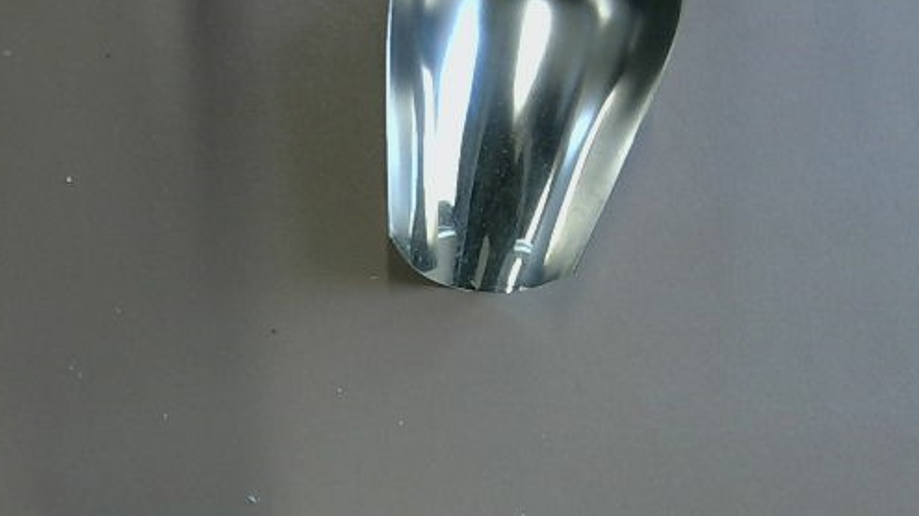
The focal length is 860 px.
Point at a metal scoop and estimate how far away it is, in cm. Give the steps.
Pixel: (530, 80)
Opposite edges: (387, 93), (654, 93)
Span in the image = 654 − 387 = 267 px
True span ≈ 9.1 cm
Depth = focal length × true span ÷ span in the image = 860 × 9.1 ÷ 267 = 29.3 cm
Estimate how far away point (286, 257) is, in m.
0.325
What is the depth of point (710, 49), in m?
0.320
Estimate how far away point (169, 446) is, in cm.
32.7
